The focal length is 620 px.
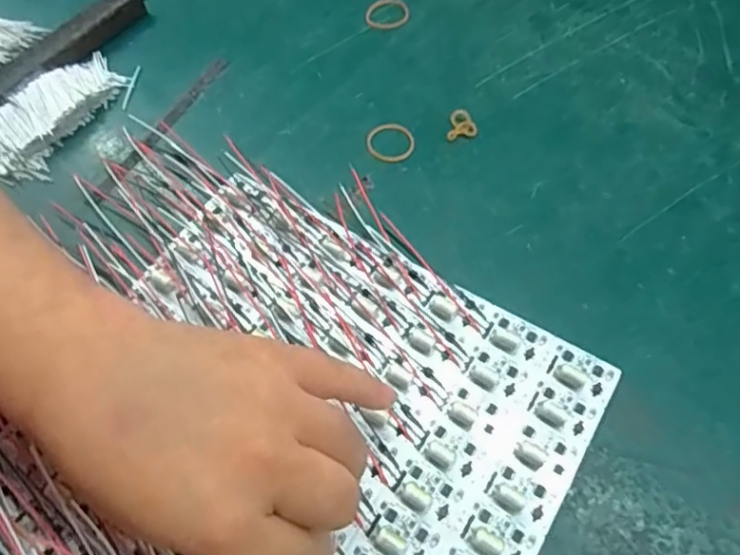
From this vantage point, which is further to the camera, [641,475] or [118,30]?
[118,30]

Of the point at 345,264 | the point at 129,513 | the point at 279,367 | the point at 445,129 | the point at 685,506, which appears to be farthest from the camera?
the point at 445,129

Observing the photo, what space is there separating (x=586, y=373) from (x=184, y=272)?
0.720 feet

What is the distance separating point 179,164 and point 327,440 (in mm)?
223

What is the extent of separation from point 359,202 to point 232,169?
81 mm

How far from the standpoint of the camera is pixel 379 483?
28.7 cm

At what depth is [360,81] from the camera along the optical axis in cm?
41.7

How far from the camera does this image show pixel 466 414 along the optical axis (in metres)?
0.303

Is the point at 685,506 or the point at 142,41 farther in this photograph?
the point at 142,41

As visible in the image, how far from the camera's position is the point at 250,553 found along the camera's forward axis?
20.4 cm

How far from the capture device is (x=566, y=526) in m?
0.279

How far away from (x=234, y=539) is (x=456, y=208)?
0.743ft

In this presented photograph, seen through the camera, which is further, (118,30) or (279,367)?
(118,30)

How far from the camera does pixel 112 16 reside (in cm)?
43.5

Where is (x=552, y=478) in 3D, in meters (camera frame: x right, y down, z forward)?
(0.083, 0.092, 0.288)

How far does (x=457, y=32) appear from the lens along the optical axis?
17.33 inches

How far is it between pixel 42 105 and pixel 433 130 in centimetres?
25.6

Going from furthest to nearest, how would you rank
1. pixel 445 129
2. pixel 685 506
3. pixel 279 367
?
pixel 445 129, pixel 685 506, pixel 279 367

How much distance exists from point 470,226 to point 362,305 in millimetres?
80

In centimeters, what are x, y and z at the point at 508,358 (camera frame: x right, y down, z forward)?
(6.9, 4.1, 31.6)

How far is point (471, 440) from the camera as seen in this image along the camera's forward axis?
11.68 inches

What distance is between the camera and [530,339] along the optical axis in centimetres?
32.2

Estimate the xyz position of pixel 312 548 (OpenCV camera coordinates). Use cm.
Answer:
(-2.1, 10.0, 22.7)
